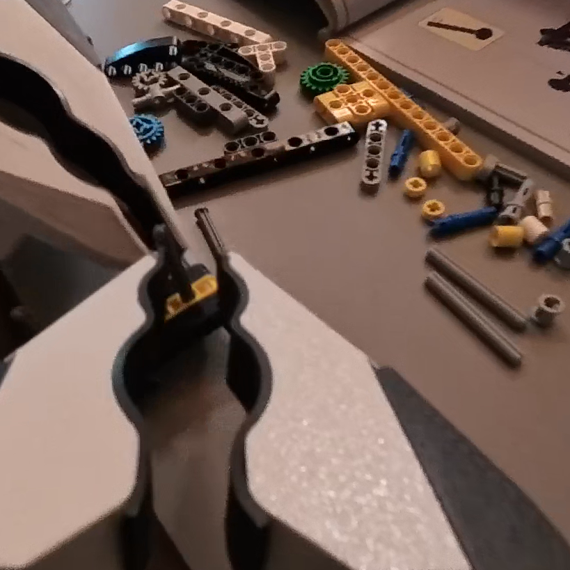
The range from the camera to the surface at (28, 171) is 0.141 m.
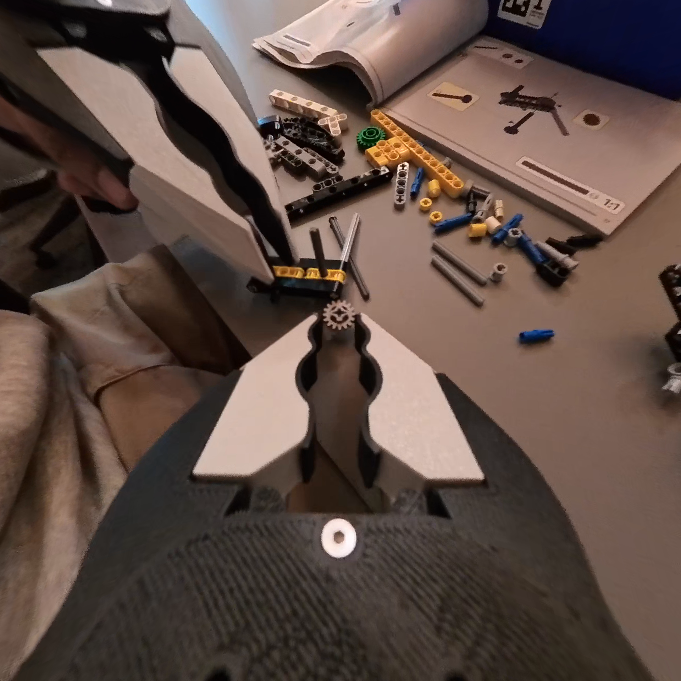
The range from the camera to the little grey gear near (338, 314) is 0.153 m.
